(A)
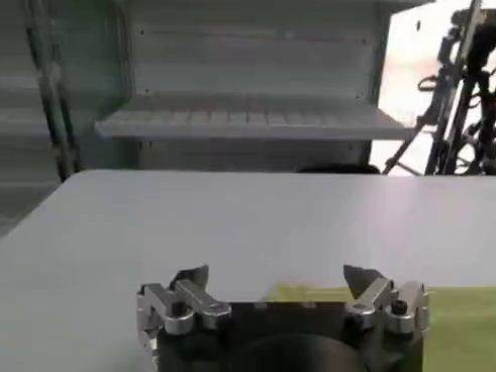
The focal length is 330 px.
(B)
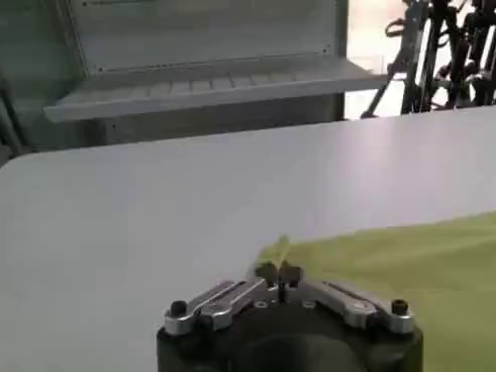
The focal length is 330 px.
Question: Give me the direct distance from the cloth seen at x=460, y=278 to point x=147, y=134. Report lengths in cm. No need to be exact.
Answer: 119

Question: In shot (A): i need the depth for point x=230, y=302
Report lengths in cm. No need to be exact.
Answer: 26

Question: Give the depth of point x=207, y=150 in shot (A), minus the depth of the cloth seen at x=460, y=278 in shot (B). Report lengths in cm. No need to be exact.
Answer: 110

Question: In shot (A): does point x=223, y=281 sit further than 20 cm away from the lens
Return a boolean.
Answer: true

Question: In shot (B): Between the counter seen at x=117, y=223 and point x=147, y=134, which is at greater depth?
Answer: point x=147, y=134

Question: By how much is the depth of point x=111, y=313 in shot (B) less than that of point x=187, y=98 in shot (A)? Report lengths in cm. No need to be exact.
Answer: 99

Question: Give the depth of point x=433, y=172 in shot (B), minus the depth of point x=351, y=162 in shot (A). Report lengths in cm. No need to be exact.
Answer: -103

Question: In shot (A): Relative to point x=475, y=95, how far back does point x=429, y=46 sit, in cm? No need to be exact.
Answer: 21

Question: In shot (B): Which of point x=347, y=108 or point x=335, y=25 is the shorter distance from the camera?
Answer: point x=335, y=25

